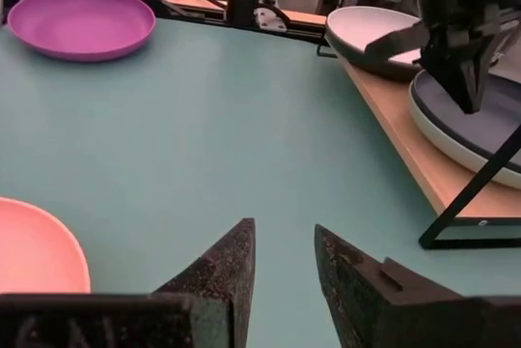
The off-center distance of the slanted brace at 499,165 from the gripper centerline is 167 mm to the right.
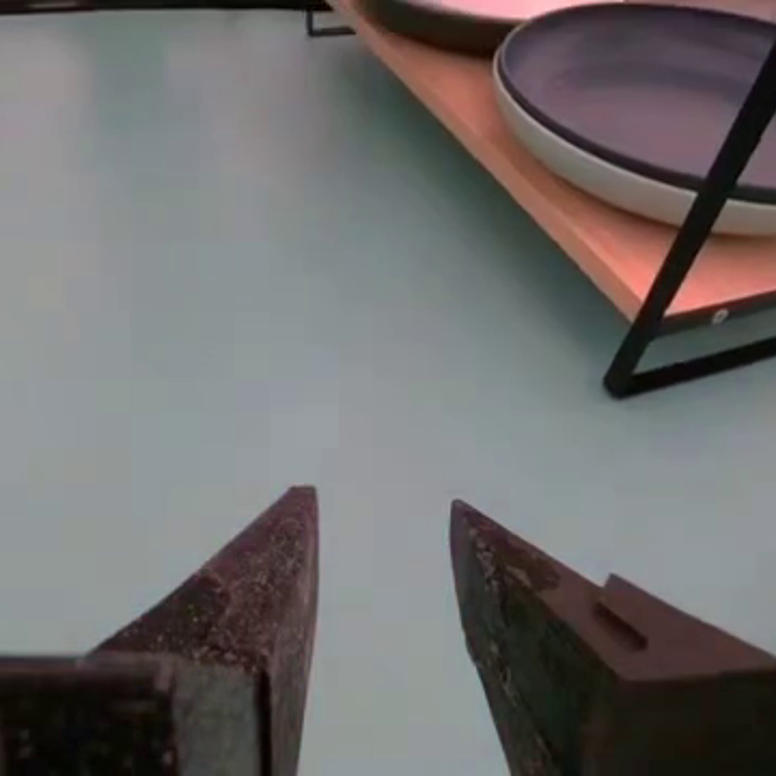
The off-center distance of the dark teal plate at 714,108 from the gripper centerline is 202 mm to the right.
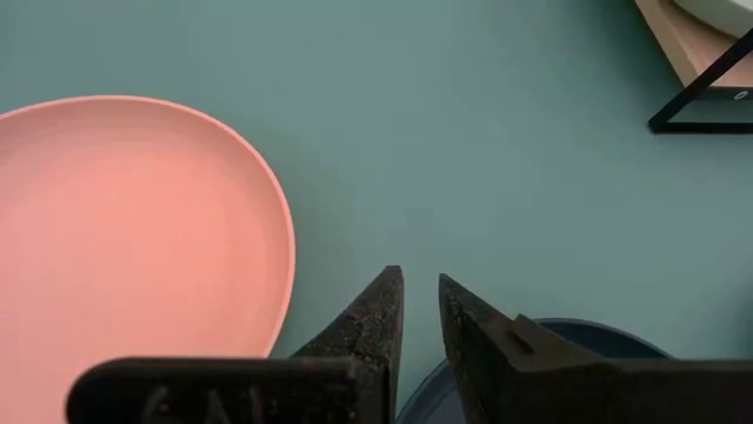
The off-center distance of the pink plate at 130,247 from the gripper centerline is 140 mm to the left.
